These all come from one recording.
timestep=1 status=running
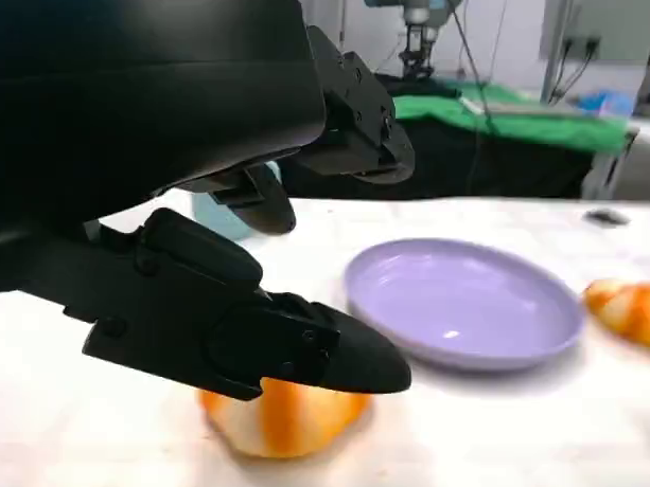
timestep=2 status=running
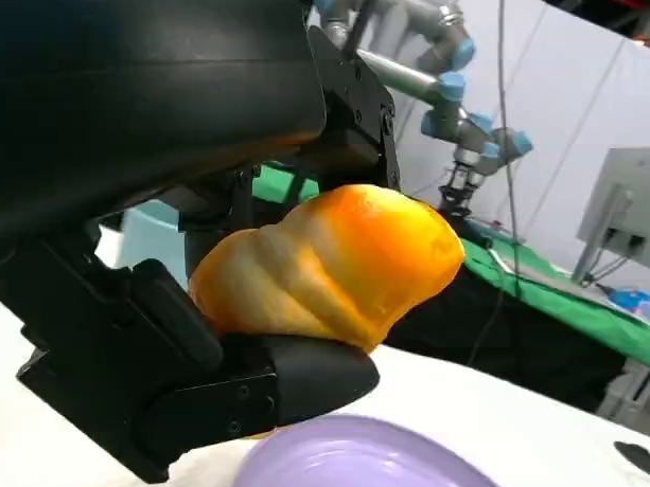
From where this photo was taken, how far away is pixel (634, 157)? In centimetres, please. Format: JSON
{"estimate_cm": 126.9}
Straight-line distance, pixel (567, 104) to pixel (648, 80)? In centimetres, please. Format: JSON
{"estimate_cm": 33.7}
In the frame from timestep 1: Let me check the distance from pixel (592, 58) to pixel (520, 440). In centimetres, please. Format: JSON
{"estimate_cm": 142.8}
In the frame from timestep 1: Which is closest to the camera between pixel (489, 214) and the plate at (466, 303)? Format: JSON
{"estimate": "plate at (466, 303)"}
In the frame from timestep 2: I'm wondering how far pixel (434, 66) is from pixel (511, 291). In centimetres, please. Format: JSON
{"estimate_cm": 89.6}
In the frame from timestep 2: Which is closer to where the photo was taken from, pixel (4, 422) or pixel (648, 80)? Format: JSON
{"estimate": "pixel (4, 422)"}
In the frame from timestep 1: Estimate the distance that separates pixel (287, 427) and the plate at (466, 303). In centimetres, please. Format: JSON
{"estimate_cm": 22.3}
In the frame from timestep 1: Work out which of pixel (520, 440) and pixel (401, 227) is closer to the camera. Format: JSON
{"estimate": "pixel (520, 440)"}
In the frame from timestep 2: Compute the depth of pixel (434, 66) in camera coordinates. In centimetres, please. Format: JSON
{"estimate_cm": 137.5}
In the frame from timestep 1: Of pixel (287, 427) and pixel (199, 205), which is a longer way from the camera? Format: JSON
{"estimate": "pixel (199, 205)"}
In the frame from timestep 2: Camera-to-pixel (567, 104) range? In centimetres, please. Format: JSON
{"estimate_cm": 181.1}
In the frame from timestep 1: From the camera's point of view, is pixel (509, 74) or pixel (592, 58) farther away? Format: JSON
{"estimate": "pixel (509, 74)"}
